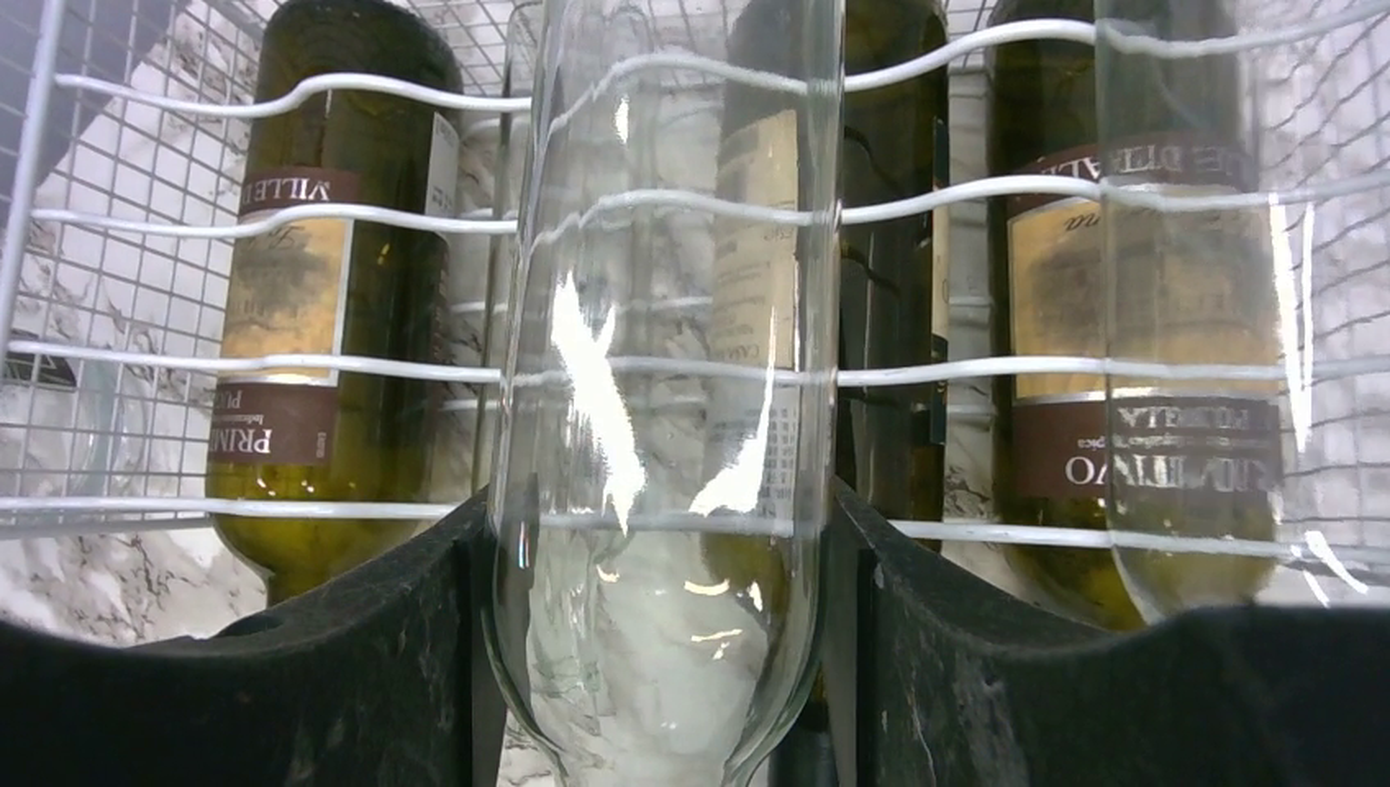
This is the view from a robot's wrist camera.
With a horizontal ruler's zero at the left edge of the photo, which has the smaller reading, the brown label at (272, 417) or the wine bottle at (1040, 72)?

The brown label.

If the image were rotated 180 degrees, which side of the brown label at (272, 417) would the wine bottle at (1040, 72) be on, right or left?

Left.

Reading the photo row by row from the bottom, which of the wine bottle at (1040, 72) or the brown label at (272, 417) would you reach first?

The brown label.

